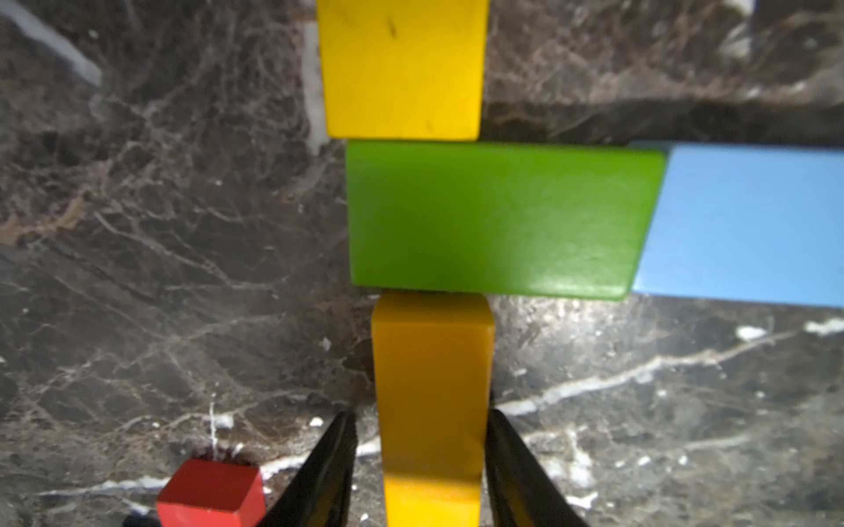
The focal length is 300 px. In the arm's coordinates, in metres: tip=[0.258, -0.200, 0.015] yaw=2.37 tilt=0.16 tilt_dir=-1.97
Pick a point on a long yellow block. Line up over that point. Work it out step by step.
Long yellow block: pixel (401, 69)
Where the gripper would land: (415, 422)
Gap right in the image ~ -0.001 m
Gap up in the image ~ 0.090 m
Image right, in the arm's axes = (cos(yaw), sin(yaw)) = (cos(2.37), sin(2.37)) = (-0.717, 0.697)
Image up, in the arm's axes = (-sin(yaw), cos(yaw)) = (-0.697, -0.717)
Move = gap right * image right + gap up * image up = -0.001 * (-0.717, 0.697) + 0.090 * (-0.697, -0.717) = (-0.062, -0.065) m
Goal = tip + move = (0.258, -0.200) + (-0.062, -0.065) = (0.196, -0.265) m
Length of the move = sqrt((-0.062)**2 + (-0.065)**2) = 0.090 m
Lined up before moving (within 0.02 m)? 0.090 >= 0.02, so no
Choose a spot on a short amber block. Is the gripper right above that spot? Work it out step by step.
Short amber block: pixel (431, 388)
Where the gripper would land: (415, 422)
Gap right in the image ~ 0.005 m
Gap up in the image ~ 0.023 m
Image right, in the arm's axes = (cos(yaw), sin(yaw)) = (cos(2.37), sin(2.37)) = (-0.717, 0.697)
Image up, in the arm's axes = (-sin(yaw), cos(yaw)) = (-0.697, -0.717)
Move = gap right * image right + gap up * image up = 0.005 * (-0.717, 0.697) + 0.023 * (-0.697, -0.717) = (-0.020, -0.013) m
Goal = tip + move = (0.258, -0.200) + (-0.020, -0.013) = (0.238, -0.213) m
Length of the move = sqrt((-0.020)**2 + (-0.013)**2) = 0.024 m
Lined up (within 0.02 m)? 0.024 >= 0.02, so no
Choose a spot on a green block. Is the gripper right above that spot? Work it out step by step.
Green block: pixel (501, 219)
Where the gripper would land: (415, 422)
Gap right in the image ~ 0.019 m
Gap up in the image ~ 0.066 m
Image right, in the arm's axes = (cos(yaw), sin(yaw)) = (cos(2.37), sin(2.37)) = (-0.717, 0.697)
Image up, in the arm's axes = (-sin(yaw), cos(yaw)) = (-0.697, -0.717)
Move = gap right * image right + gap up * image up = 0.019 * (-0.717, 0.697) + 0.066 * (-0.697, -0.717) = (-0.060, -0.034) m
Goal = tip + move = (0.258, -0.200) + (-0.060, -0.034) = (0.198, -0.234) m
Length of the move = sqrt((-0.060)**2 + (-0.034)**2) = 0.069 m
Lined up (within 0.02 m)? 0.069 >= 0.02, so no
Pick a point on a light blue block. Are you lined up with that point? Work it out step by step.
Light blue block: pixel (749, 223)
Where the gripper would land: (415, 422)
Gap right in the image ~ 0.065 m
Gap up in the image ~ 0.065 m
Image right, in the arm's axes = (cos(yaw), sin(yaw)) = (cos(2.37), sin(2.37)) = (-0.717, 0.697)
Image up, in the arm's axes = (-sin(yaw), cos(yaw)) = (-0.697, -0.717)
Move = gap right * image right + gap up * image up = 0.065 * (-0.717, 0.697) + 0.065 * (-0.697, -0.717) = (-0.092, -0.001) m
Goal = tip + move = (0.258, -0.200) + (-0.092, -0.001) = (0.166, -0.201) m
Length of the move = sqrt((-0.092)**2 + (-0.001)**2) = 0.092 m
Lined up (within 0.02 m)? 0.092 >= 0.02, so no
